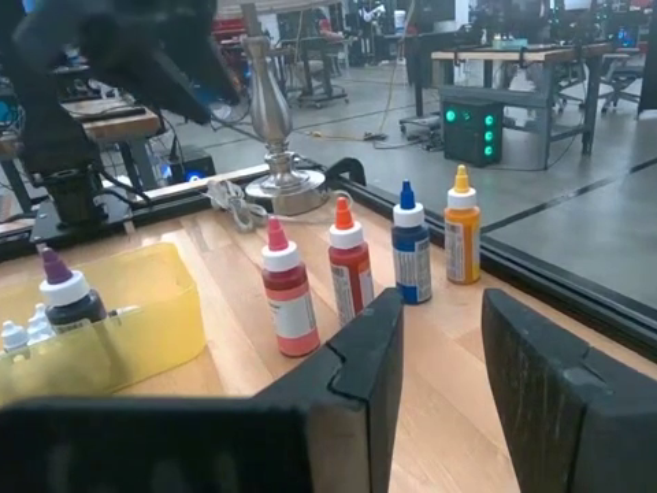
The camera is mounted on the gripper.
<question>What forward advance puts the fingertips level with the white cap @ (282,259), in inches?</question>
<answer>Roughly 8.4 in.</answer>
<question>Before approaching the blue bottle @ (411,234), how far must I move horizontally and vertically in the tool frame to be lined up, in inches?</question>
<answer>0.2 in to the right; 2.9 in down.</answer>
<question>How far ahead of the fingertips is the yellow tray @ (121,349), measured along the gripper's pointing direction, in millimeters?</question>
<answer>Roughly 189 mm.</answer>
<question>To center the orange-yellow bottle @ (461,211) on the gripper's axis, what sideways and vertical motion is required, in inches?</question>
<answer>2.1 in to the right; 2.5 in down.</answer>
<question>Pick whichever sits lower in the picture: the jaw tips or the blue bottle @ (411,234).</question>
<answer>The jaw tips.</answer>
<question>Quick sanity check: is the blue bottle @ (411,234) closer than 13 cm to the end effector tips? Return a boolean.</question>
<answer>False</answer>
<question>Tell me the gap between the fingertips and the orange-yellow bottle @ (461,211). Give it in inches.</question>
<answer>Roughly 12.8 in.</answer>
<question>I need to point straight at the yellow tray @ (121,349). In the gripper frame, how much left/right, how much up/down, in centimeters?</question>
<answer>21.9 cm to the left; 13.6 cm down.</answer>
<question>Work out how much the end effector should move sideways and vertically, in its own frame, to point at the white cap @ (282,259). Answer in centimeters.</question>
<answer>9.6 cm to the left; 7.1 cm down.</answer>
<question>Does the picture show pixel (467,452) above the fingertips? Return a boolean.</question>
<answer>False.</answer>
